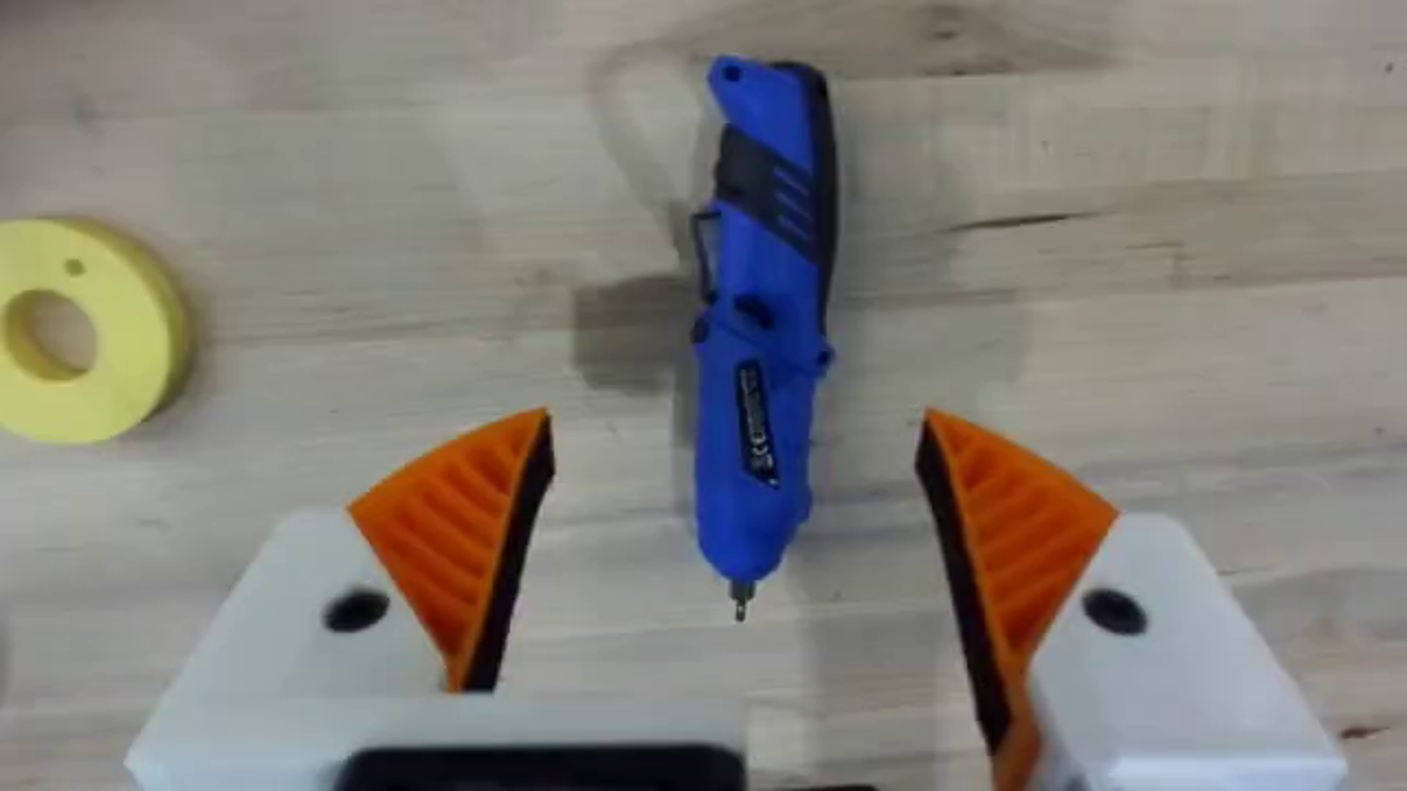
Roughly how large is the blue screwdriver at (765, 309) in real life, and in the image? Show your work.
True size ~ 20.2 cm
Edge pixels: (765, 64), (765, 574)
Size in pixels = 574 - 64 = 510 px
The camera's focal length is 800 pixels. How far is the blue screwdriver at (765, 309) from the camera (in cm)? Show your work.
Distance = focal length * true size / size in pixels = 800 * 20.2 / 510 = 31.7 cm
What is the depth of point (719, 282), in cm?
30.9
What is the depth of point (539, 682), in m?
0.395
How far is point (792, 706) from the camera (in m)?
0.409
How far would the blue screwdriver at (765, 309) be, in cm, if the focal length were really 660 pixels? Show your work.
Distance = focal length * true size / size in pixels = 660 * 20.2 / 510 = 26.1 cm
